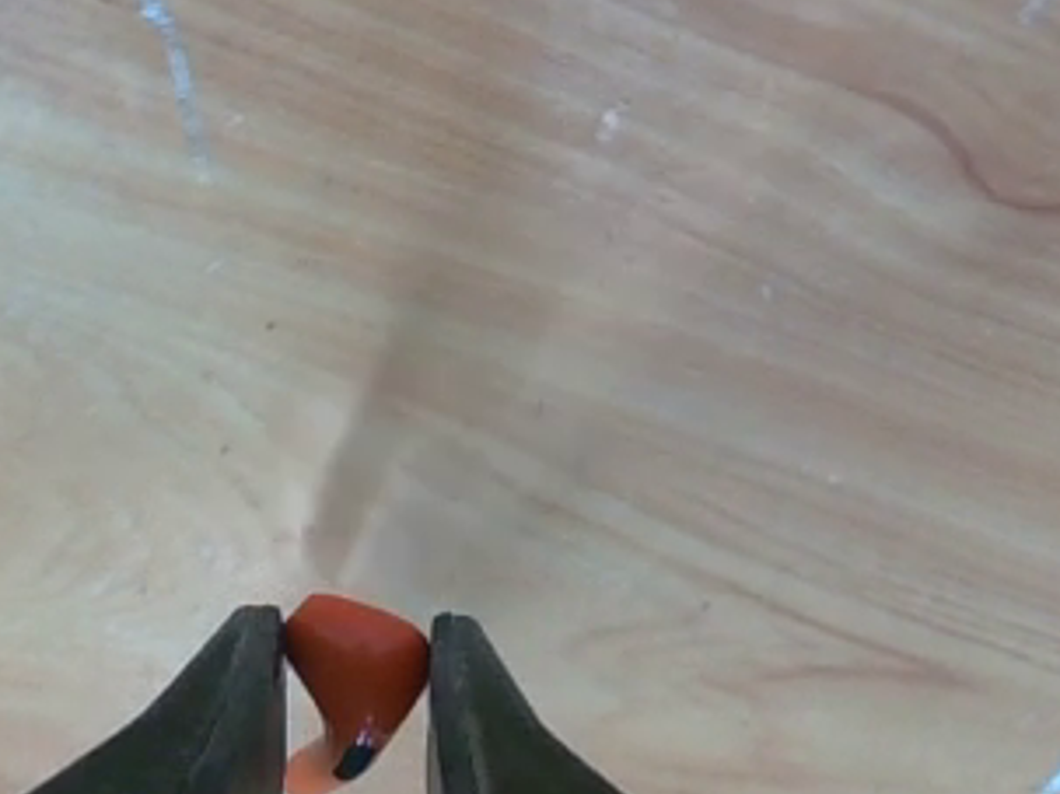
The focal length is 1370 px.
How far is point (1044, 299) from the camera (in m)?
0.155
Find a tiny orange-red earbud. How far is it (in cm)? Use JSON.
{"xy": [362, 659], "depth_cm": 14.2}
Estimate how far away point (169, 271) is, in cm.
14.9
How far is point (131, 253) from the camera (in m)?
0.147
